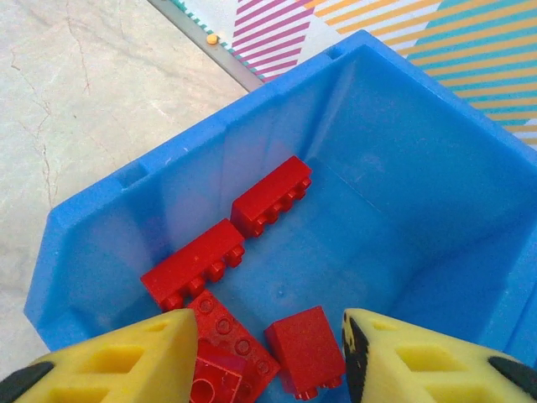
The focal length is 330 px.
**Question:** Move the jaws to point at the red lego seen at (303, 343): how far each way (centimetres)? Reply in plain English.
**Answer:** Just 2.0 centimeters to the right and 7.8 centimeters down.

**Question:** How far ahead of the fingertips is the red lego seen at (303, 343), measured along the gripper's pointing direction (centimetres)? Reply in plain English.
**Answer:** 6.1 centimeters more.

